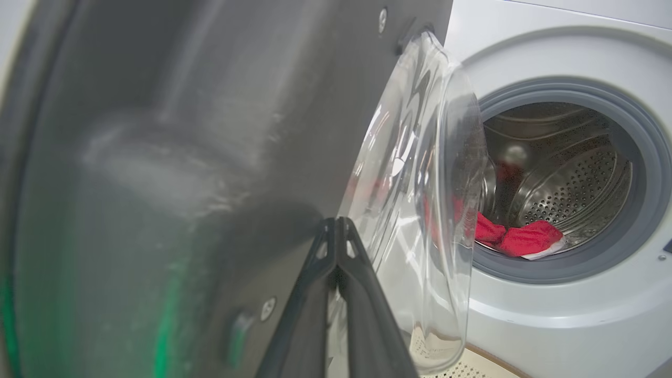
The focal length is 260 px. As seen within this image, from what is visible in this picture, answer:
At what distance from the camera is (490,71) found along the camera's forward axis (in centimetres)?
39.1

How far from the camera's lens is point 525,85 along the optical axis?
377 mm

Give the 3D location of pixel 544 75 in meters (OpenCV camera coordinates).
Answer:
(0.301, -0.183, 0.358)

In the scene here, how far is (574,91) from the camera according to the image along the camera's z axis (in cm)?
34.5

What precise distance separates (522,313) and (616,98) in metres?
0.372

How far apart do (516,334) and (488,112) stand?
40.7cm

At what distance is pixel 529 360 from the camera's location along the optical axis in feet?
1.526

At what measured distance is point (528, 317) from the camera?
0.454m

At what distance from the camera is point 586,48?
314 millimetres

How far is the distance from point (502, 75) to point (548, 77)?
0.061m

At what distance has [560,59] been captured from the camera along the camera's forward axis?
1.114ft

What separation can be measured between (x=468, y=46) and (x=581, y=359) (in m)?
0.549

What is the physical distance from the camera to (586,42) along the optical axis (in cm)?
31.1

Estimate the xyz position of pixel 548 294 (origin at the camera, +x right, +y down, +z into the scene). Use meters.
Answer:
(0.366, 0.160, 0.431)

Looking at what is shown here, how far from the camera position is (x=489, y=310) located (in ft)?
1.603

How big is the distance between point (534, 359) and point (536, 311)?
97 mm

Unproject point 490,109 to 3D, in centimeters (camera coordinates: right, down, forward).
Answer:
(24.8, -15.0, 40.8)
